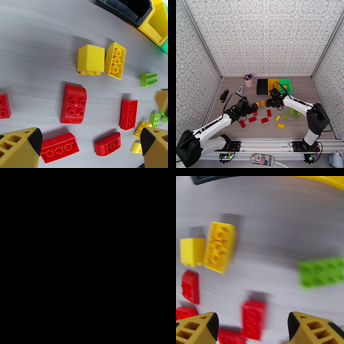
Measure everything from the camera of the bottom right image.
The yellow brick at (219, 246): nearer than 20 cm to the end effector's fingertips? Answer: yes
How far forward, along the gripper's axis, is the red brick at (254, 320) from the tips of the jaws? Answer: roughly 34 mm
